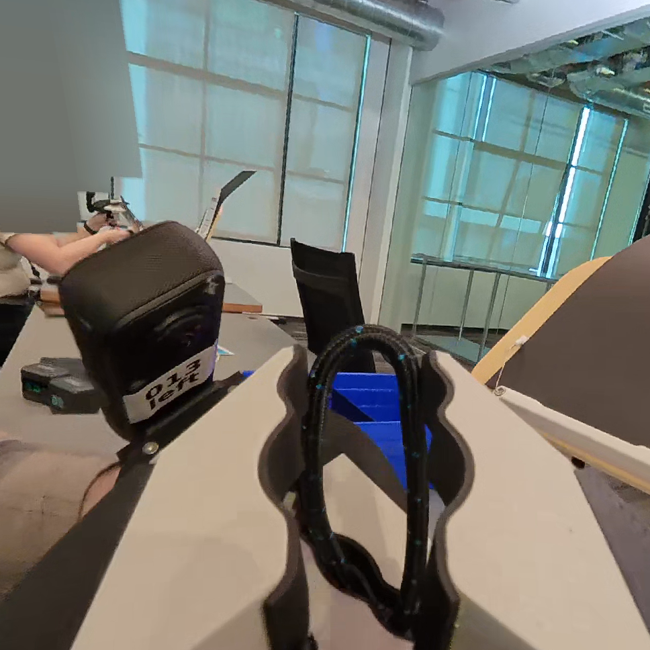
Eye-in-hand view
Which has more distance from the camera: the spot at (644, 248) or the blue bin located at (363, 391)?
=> the blue bin located at (363, 391)
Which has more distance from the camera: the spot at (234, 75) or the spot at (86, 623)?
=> the spot at (234, 75)
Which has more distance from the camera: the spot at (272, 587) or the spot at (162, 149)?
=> the spot at (162, 149)
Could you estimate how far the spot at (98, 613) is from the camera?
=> 65 mm
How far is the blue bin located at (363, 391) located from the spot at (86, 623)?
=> 776 mm
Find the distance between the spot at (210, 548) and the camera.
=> 74 mm
